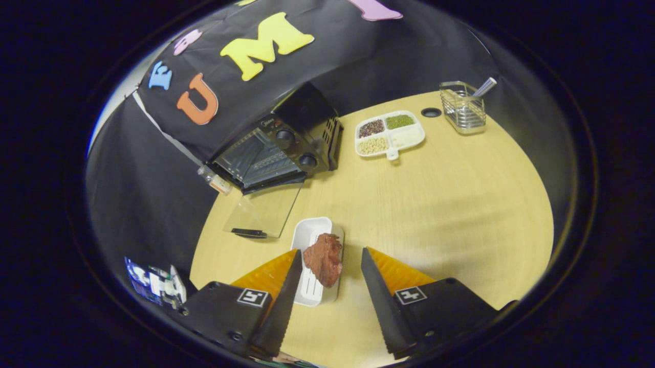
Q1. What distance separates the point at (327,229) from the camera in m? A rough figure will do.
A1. 0.26 m.

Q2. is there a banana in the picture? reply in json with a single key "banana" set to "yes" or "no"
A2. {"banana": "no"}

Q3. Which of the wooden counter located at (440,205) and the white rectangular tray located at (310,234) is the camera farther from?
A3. The white rectangular tray.

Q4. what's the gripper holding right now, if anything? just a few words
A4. nothing, its jaws are open

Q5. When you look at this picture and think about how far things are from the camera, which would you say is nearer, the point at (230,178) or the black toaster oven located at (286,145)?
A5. The black toaster oven located at (286,145).

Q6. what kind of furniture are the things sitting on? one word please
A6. table

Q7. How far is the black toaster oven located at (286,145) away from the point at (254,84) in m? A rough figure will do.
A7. 0.51 m.

